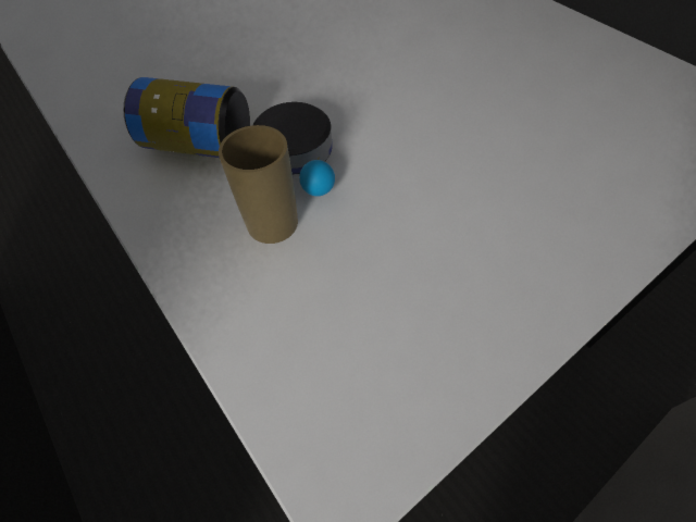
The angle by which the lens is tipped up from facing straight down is 34 degrees.
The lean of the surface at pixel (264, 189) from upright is 1 degree.
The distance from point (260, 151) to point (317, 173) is 6.1 cm.
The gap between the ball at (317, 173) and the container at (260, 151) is 1.8 cm.
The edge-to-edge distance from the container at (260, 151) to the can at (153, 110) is 6.0 cm.
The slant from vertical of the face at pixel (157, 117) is 36 degrees.
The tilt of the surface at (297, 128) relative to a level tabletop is 0 degrees.
